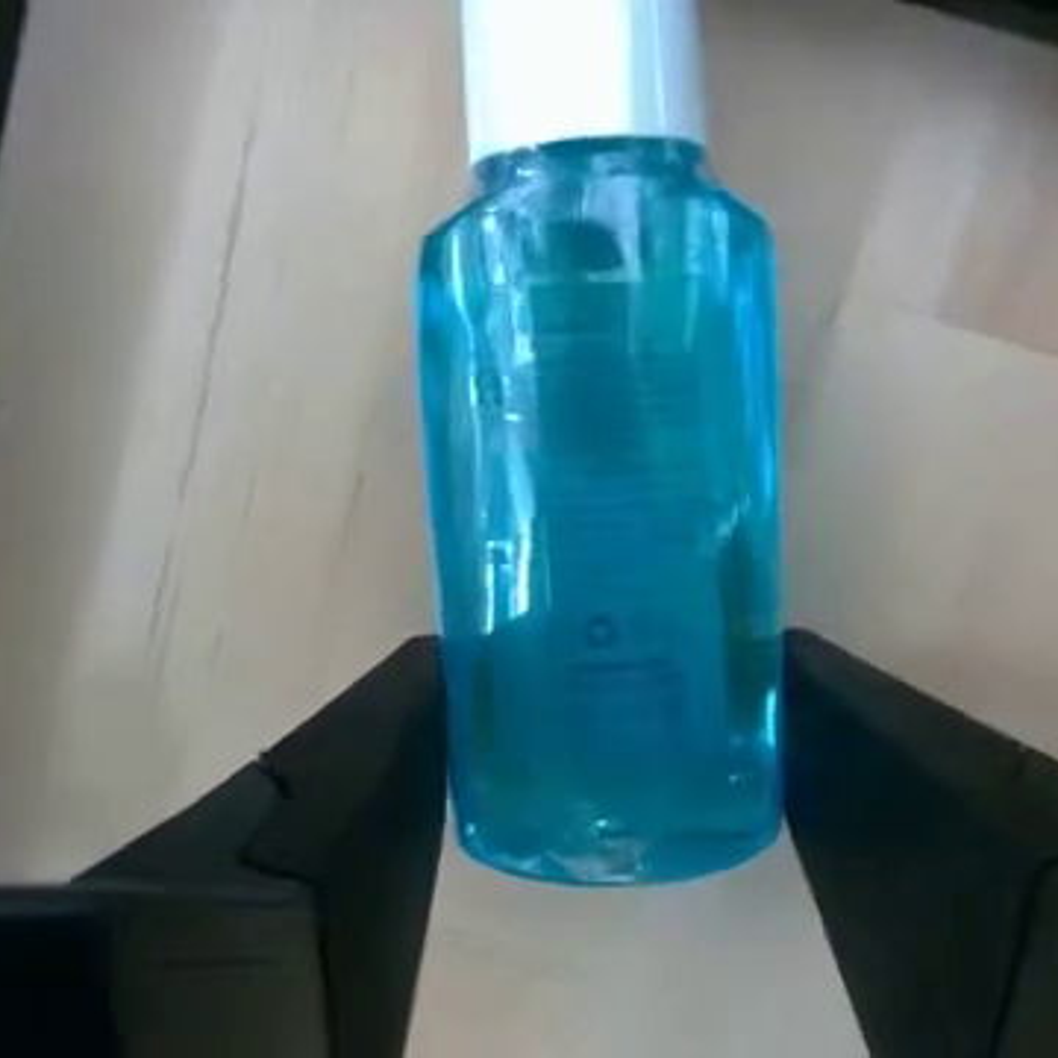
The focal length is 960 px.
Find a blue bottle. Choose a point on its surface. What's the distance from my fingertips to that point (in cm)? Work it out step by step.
Where the fingertips would meet: at (627, 686), depth ~ 10.9 cm
Blue bottle: at (609, 483), depth ~ 8.8 cm
Ahead = object depth - fingertip depth = 8.8 - 10.9 = -2.1 cm
Right of the fingertips ~ -0.4 cm
Down from the fingertips ~ -2.2 cm
Straight-line distance = sqrt(ahead**2 + right**2 + down**2) = sqrt((-2.1)**2 + (-0.4)**2 + (-2.2)**2) = 3.1 cm
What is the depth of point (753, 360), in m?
0.09
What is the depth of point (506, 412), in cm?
8.8
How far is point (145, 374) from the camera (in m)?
0.11
